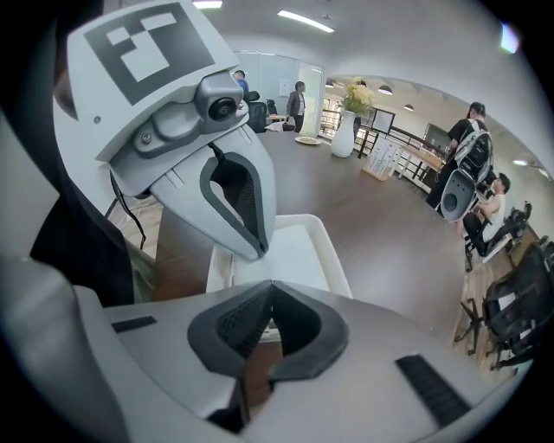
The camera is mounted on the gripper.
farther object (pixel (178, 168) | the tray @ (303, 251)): The tray @ (303, 251).
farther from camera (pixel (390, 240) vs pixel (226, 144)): Pixel (390, 240).
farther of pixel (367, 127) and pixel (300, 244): Pixel (367, 127).
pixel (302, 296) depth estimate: 8 centimetres.
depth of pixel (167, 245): 20 centimetres.
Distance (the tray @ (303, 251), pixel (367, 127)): 327 centimetres.
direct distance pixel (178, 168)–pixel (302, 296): 12 centimetres.
